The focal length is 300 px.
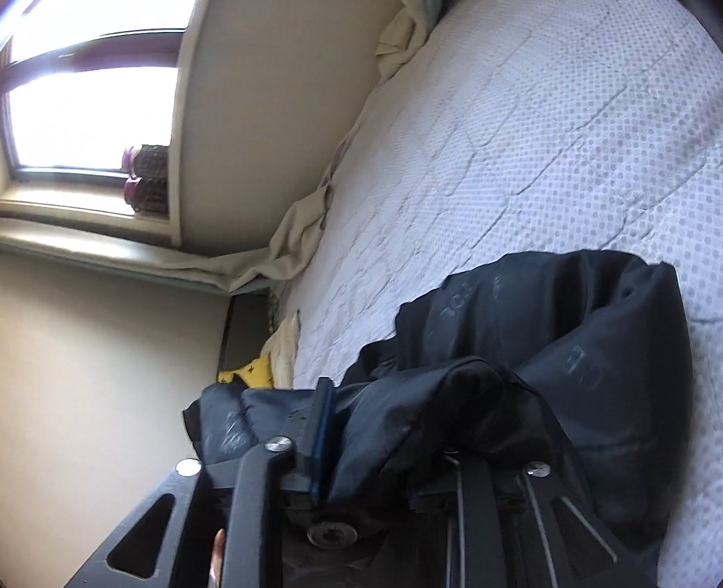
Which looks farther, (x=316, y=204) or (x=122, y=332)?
(x=122, y=332)

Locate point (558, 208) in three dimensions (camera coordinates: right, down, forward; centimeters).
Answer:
(13.1, -5.9, 16.3)

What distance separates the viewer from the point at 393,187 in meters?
0.45

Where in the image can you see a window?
(88,103)

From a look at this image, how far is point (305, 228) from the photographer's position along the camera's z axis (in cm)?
87.3

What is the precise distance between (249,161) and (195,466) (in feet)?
3.09

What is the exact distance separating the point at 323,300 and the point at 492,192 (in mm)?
493

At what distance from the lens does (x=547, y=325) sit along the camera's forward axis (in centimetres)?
13.0

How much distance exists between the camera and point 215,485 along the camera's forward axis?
0.204 feet

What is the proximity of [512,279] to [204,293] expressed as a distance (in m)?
1.39

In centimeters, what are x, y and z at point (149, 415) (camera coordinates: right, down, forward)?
(-86.1, 47.4, 91.0)

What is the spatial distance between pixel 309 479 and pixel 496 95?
1.089ft

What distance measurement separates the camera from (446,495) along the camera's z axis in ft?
0.20

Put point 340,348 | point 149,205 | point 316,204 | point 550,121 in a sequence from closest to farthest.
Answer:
point 550,121 → point 340,348 → point 316,204 → point 149,205

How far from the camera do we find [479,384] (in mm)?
75

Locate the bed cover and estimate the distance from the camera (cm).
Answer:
[534, 128], 18.3 cm

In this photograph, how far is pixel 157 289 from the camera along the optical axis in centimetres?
117.2

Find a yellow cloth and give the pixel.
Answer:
(253, 370)

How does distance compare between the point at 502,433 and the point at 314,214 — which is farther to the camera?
the point at 314,214

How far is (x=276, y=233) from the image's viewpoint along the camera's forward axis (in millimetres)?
970
